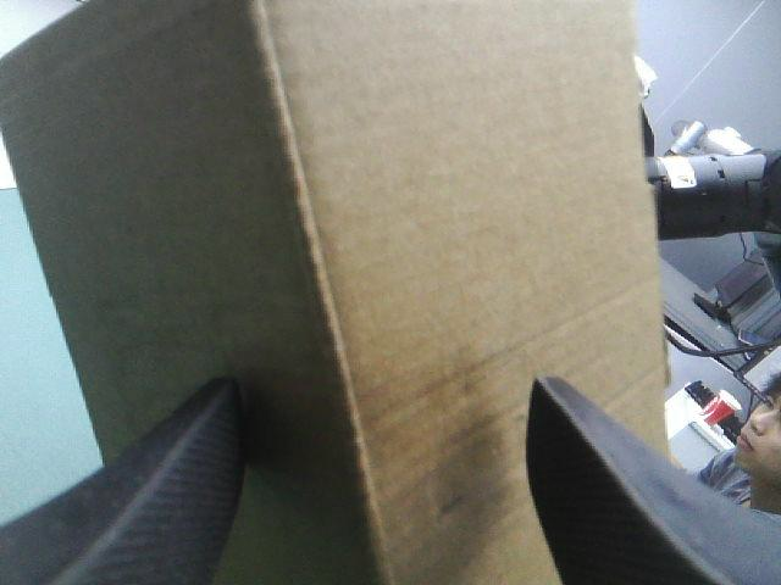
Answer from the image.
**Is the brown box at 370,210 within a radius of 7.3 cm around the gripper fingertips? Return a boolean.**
True

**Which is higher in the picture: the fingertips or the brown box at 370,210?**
The brown box at 370,210

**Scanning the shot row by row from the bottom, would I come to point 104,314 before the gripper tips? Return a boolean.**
False

